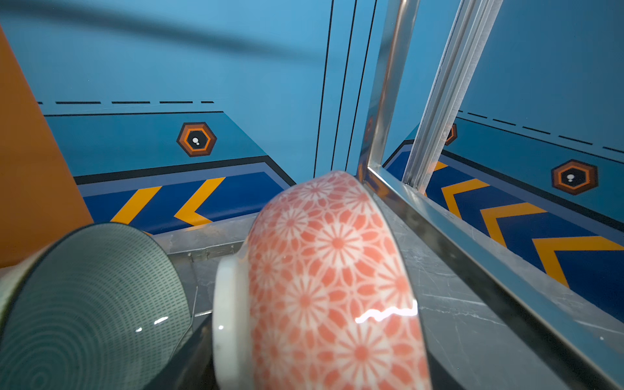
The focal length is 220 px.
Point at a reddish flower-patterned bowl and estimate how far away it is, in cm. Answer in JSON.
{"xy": [317, 215], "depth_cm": 7.4}
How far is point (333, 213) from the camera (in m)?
0.073
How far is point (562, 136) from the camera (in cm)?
32.0
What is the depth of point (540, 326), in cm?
7.7
